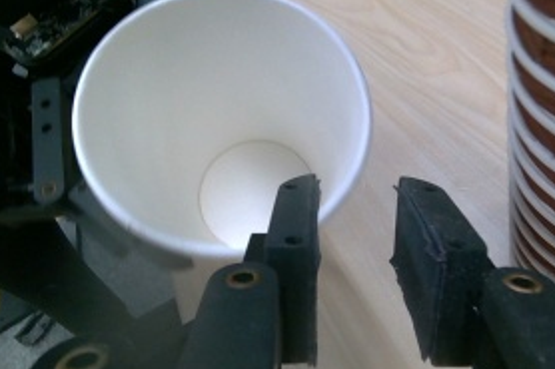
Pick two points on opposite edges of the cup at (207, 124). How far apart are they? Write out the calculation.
True span ≈ 8.9 cm
Edge pixels: (86, 180), (355, 57)
Span in pixels = √((355 − 86)² + (180 − 57)²) = 296 px
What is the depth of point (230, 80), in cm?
17.2
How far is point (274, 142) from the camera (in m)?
0.20
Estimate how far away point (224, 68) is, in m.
0.17
